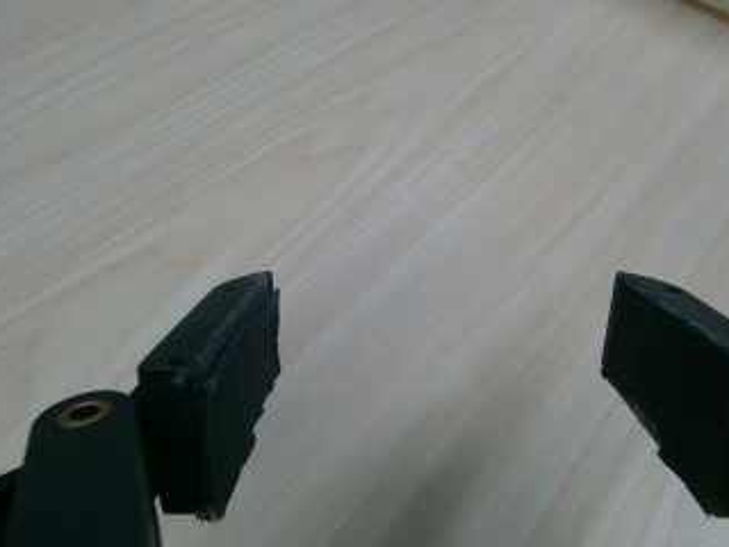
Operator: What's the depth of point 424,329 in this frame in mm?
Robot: It's about 160 mm away.
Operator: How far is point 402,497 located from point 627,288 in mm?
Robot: Roughly 81 mm.
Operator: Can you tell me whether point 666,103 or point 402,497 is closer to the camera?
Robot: point 402,497
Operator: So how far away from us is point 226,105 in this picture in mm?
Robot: Somewhere near 223 mm.
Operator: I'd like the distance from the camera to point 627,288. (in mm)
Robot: Depth: 92 mm.
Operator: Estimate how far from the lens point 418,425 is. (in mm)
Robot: The depth is 143 mm.
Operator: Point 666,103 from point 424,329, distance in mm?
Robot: approx 167 mm
